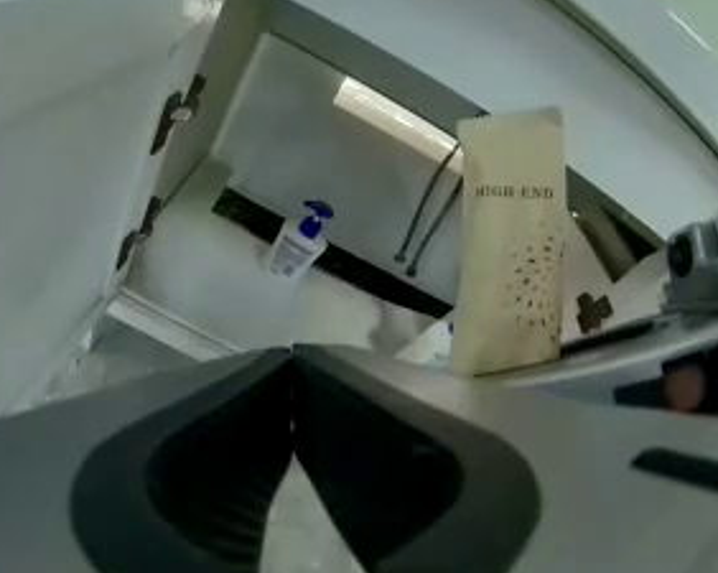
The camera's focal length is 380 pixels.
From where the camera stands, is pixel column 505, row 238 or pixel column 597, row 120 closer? Pixel column 505, row 238
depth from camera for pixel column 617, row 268 50.8 cm
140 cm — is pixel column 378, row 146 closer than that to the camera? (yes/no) Yes
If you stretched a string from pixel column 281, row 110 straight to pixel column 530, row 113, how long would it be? 68.5 cm
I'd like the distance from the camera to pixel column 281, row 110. 73.1 cm
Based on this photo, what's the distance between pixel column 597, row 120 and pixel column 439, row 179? 52.1 cm
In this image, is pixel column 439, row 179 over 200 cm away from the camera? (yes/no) No
